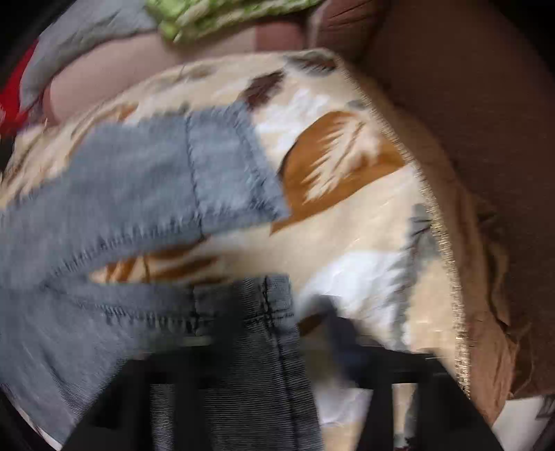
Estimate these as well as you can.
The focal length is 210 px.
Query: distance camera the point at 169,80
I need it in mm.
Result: 279 mm
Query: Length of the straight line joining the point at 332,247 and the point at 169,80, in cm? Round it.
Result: 43 cm
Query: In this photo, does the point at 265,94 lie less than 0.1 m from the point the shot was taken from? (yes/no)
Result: no
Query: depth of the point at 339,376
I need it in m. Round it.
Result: 0.11 m
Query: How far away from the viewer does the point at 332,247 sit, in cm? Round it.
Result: 15 cm
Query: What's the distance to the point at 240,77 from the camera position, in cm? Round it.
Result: 26 cm
